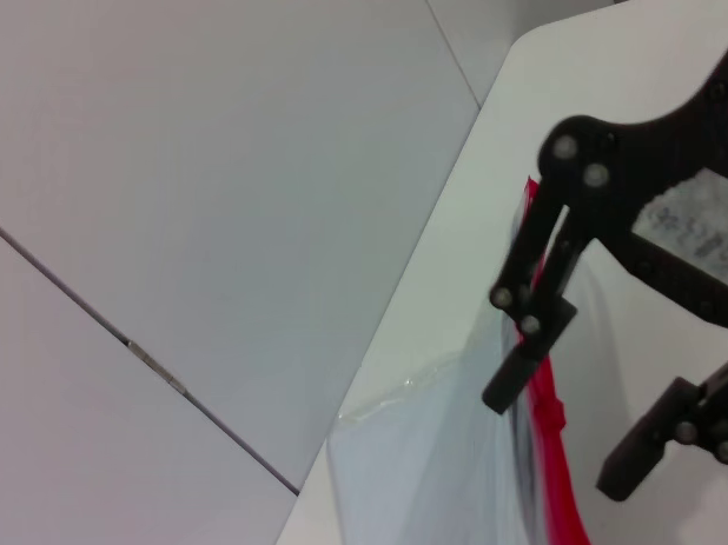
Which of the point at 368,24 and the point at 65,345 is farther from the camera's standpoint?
the point at 368,24

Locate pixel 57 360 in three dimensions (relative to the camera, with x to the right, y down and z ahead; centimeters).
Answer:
(-14.8, 4.3, 34.7)

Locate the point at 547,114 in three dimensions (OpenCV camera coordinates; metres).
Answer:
(0.157, -0.135, 0.621)

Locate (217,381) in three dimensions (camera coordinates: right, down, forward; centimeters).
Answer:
(-8.7, 6.5, 42.3)

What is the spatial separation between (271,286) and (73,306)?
5.32 inches

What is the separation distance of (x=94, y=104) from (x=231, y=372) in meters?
0.170

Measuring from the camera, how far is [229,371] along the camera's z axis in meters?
0.431

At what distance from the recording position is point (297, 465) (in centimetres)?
47.2

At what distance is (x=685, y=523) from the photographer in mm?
331

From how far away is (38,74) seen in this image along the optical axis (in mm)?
348

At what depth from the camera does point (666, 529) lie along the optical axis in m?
0.334

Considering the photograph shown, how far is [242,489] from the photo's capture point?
1.426ft

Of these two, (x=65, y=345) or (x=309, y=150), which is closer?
(x=65, y=345)

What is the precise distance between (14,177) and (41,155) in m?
0.018

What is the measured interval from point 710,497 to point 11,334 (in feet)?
1.079

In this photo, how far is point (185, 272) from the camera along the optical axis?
1.342 ft

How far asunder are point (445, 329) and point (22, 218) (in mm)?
281

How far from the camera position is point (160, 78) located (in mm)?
402

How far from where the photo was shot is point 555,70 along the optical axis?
66.7cm

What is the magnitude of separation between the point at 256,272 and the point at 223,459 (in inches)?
4.54
